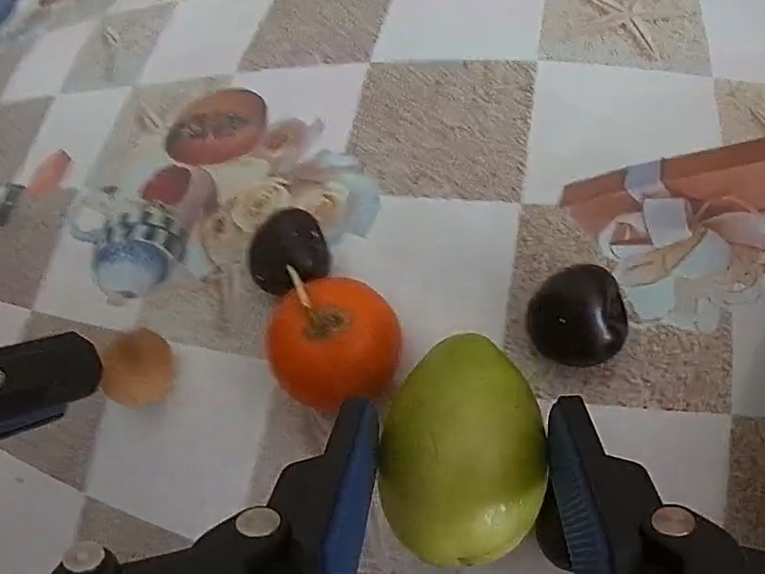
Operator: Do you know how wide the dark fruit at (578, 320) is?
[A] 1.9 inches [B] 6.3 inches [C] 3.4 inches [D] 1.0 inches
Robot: D
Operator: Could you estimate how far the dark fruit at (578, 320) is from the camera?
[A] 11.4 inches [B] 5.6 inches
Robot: B
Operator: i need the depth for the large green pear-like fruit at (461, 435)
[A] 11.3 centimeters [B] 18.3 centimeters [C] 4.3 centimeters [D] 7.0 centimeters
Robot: A
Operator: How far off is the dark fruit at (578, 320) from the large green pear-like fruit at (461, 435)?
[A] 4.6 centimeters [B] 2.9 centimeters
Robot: A
